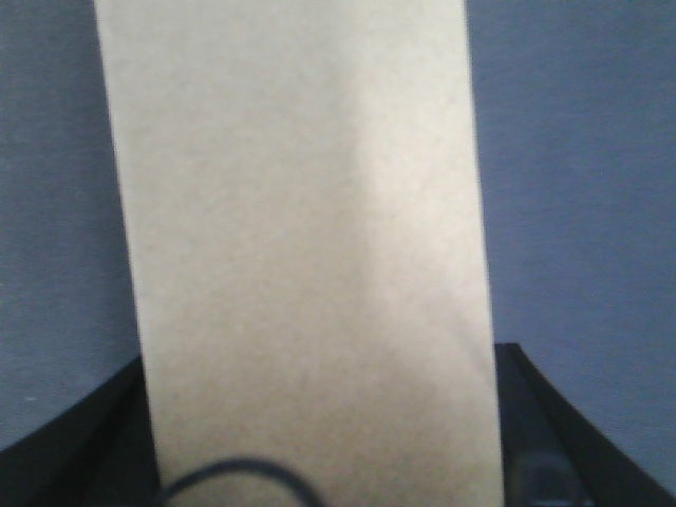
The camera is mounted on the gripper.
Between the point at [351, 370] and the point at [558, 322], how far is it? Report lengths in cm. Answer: 20.8 cm
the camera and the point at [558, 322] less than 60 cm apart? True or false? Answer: true
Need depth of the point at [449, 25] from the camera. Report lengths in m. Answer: 0.080 m
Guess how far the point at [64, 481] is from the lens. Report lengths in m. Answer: 0.067 m
